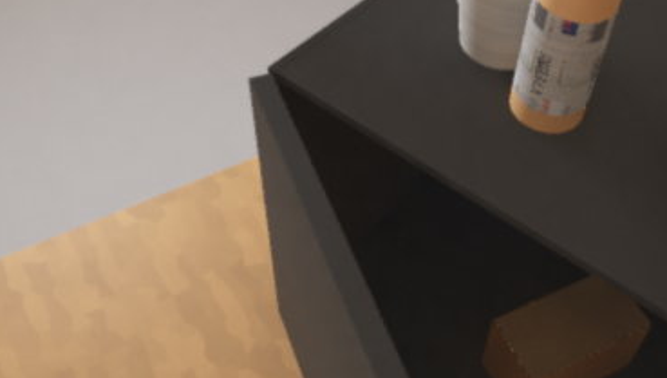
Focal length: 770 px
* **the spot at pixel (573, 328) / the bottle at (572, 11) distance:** 30.0 cm
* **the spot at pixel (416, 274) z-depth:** 71.1 cm
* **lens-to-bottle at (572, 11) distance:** 37.8 cm
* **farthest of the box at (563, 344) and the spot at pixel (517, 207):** the box at (563, 344)
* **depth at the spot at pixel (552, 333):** 58.8 cm
